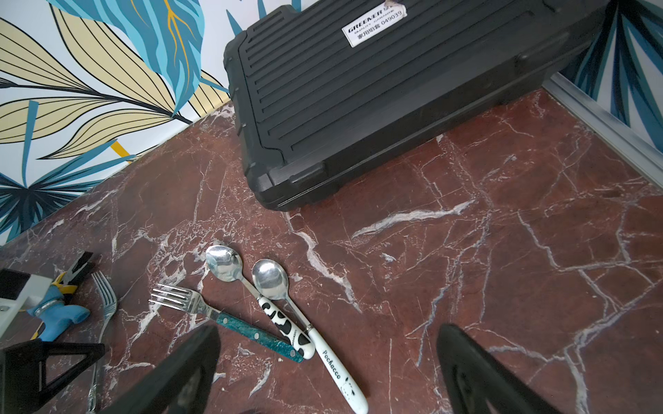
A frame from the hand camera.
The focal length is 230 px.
To be level with the large spoon at (x=224, y=260), the gripper must still advance 16.3 cm.
The teal-handled fork at (x=178, y=298) is at a depth of 31.7 cm.
For alignment with the teal-handled fork at (x=178, y=298), the direction of travel is left.
Lining my fingers up with the large spoon at (x=224, y=260) takes a sideways move of 12.7 cm left.
